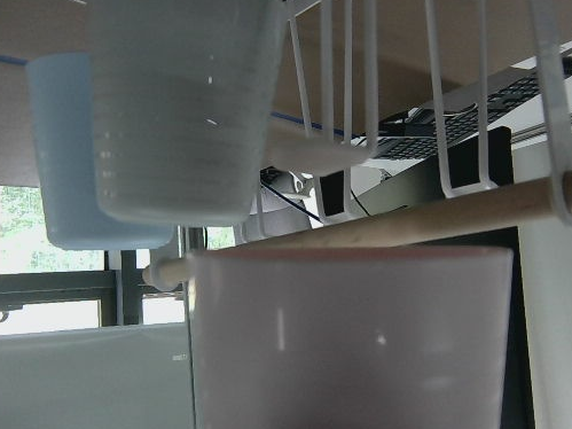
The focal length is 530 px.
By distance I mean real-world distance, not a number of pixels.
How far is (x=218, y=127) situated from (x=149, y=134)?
0.023m

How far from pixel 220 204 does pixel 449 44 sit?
314mm

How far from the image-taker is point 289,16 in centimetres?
34.5

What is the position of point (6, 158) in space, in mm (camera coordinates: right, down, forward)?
(-325, -65, 623)

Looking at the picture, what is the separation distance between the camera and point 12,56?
39.0cm

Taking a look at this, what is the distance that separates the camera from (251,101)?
7.36 inches

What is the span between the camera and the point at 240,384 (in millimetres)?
100

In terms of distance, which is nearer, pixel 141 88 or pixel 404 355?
pixel 404 355

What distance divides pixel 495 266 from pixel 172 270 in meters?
0.223

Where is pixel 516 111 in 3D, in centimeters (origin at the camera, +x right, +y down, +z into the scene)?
(41.0, -18.3, 93.4)

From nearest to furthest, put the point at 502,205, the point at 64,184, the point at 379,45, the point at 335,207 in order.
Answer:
the point at 502,205 < the point at 64,184 < the point at 379,45 < the point at 335,207

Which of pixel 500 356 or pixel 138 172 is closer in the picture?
pixel 500 356

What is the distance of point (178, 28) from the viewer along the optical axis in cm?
17.0

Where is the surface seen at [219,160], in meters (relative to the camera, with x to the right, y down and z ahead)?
(-0.023, -0.019, 0.182)

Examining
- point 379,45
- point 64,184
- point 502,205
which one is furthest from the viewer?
point 379,45

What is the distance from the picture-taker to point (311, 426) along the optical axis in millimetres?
93

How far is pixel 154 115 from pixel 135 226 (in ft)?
0.237

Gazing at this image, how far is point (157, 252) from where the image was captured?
0.307m

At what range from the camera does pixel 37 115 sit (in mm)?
228

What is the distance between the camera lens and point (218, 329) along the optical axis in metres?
0.102

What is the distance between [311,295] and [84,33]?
343 mm

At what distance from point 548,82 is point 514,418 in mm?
453

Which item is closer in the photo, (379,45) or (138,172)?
(138,172)
